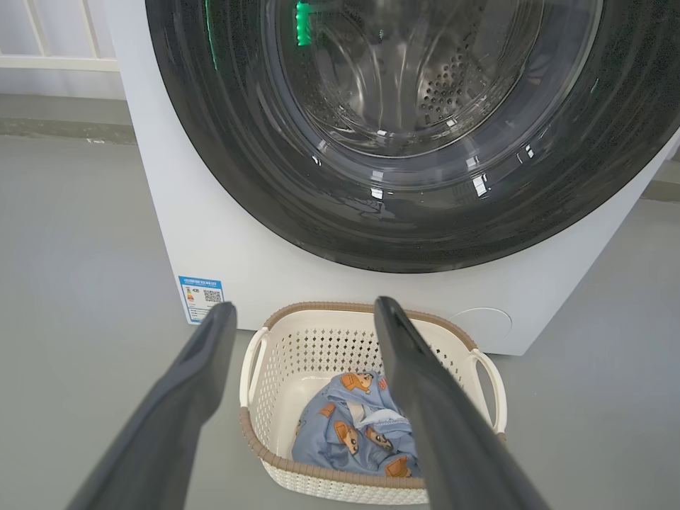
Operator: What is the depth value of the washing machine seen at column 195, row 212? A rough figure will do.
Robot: roughly 42 centimetres
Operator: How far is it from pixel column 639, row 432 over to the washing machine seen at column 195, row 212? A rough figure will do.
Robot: roughly 71 centimetres
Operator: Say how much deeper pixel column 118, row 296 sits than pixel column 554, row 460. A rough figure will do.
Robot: roughly 11 centimetres
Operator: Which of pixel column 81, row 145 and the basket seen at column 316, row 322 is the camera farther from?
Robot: pixel column 81, row 145
